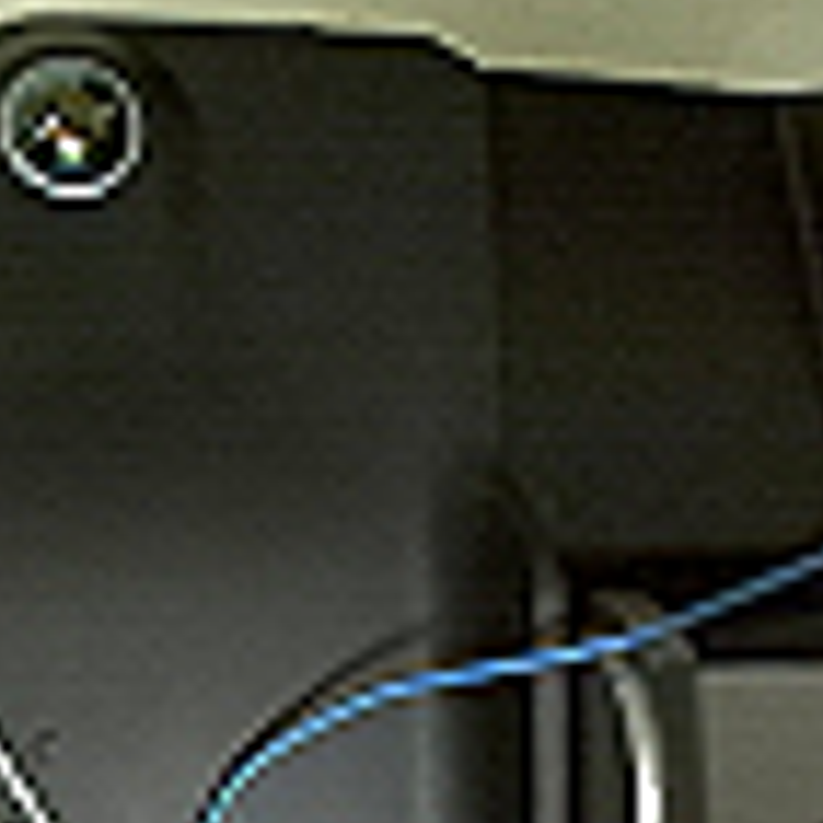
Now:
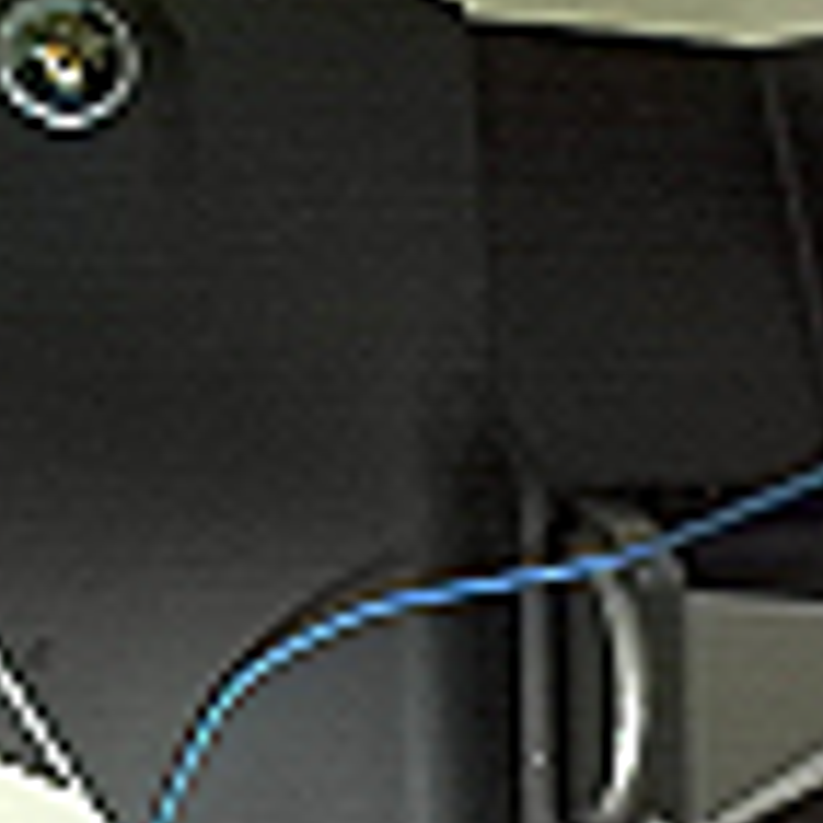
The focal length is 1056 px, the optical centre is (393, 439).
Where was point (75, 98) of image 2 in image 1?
[81, 168]
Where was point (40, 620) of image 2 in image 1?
[44, 708]
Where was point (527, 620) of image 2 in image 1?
[539, 703]
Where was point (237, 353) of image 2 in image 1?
[245, 431]
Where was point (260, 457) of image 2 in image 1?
[269, 540]
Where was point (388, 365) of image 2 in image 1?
[399, 442]
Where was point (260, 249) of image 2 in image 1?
[269, 323]
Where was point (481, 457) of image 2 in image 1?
[494, 540]
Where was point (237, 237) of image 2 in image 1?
[246, 311]
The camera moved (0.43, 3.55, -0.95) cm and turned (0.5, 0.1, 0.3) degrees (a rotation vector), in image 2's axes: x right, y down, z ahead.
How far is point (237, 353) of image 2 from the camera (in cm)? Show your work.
In image 1: (245, 431)
Lens distortion: small
With the camera's turn undone = (245, 431) rotated by (-0.5, -0.1, -0.3) degrees = (243, 441)
Parallax in y = 441 − 353 = 88 px
Pixels from centre = 441 − 439 = 2 px
Depth = (focal length × move down − pixels from centre × move ahead) / parallax = (1056 × 3.55 − 2 × (-0.95)) / 88 = (3748.8 − (-1.9)) / 88 = 3750.7 / 88 = 42.6 cm
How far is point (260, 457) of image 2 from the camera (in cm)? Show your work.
In image 1: (269, 540)
Lens distortion: small
With the camera's turn undone = (269, 540) rotated by (-0.5, -0.1, -0.3) degrees = (268, 550)
Parallax in y = 550 − 457 = 93 px
Pixels from centre = 550 − 439 = 111 px
Depth = (focal length × move down − pixels from centre × move ahead) / parallax = (1056 × 3.55 − 111 × (-0.95)) / 93 = (3748.8 − (-105.45)) / 93 = 3854.25 / 93 = 41.4 cm
